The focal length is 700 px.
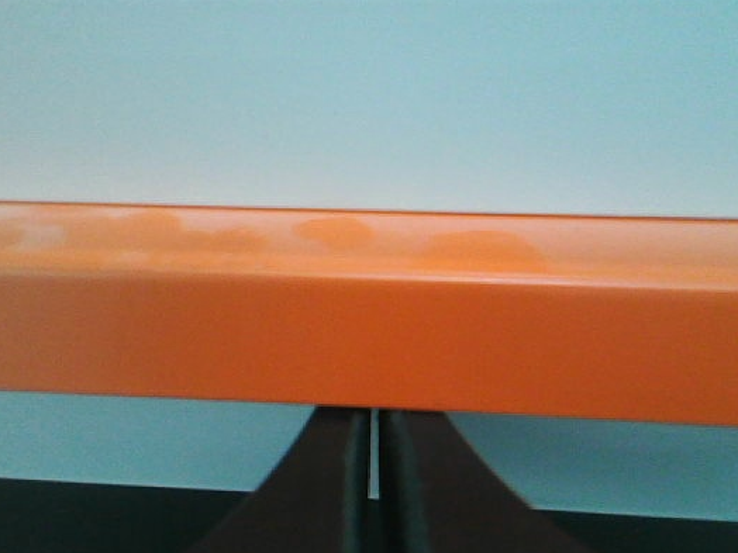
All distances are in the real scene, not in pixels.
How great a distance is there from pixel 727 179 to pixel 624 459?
0.321 feet

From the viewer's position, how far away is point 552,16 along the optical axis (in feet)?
0.322

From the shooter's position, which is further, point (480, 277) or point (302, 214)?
point (302, 214)

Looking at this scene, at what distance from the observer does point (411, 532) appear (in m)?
0.072

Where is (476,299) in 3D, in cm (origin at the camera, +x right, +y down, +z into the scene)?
(1.5, 0.3, 9.5)

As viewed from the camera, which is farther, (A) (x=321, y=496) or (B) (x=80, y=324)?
(B) (x=80, y=324)

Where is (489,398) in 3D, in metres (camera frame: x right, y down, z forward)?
(0.017, 0.017, 0.099)

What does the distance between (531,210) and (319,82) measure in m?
0.040

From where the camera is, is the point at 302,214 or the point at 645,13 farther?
the point at 302,214

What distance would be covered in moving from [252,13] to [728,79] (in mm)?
71

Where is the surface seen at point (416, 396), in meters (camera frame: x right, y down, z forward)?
(0.007, 0.017, 0.098)

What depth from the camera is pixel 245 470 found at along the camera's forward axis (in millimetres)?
174

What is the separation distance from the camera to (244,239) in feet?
0.356

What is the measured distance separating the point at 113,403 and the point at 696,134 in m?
0.154

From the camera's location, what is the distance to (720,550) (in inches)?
7.32

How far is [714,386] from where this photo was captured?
0.096 meters

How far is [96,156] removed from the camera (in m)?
0.119

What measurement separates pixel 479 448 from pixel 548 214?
0.057 meters

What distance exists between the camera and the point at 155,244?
0.353ft

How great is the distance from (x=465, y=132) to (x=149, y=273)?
53 mm

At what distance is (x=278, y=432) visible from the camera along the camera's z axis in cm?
17.0
